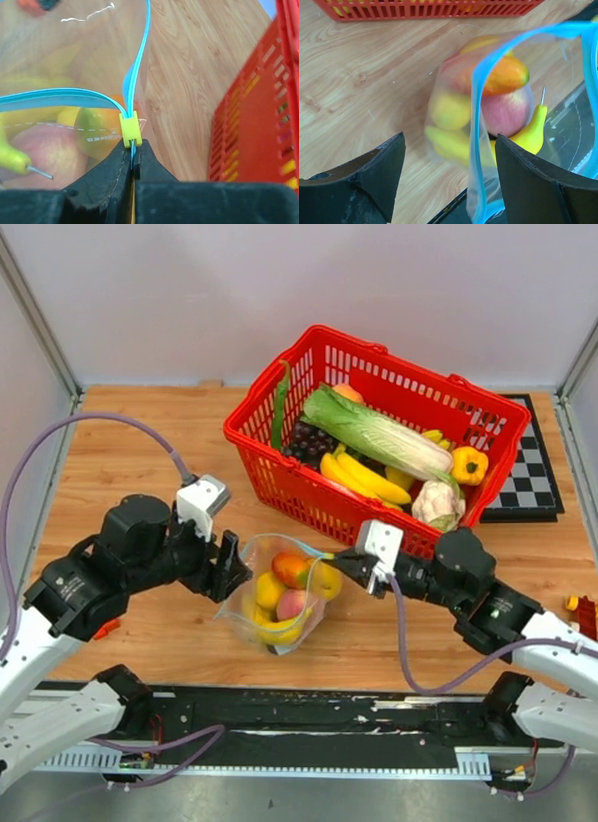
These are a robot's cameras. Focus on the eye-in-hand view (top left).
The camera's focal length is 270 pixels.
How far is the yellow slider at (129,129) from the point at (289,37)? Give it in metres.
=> Close to 0.206 metres.
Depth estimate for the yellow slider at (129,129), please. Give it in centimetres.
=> Roughly 12.0 centimetres.
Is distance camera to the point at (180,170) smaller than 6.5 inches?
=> no
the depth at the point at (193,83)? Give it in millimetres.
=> The point at (193,83) sits about 518 millimetres away.
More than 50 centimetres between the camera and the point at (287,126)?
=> no
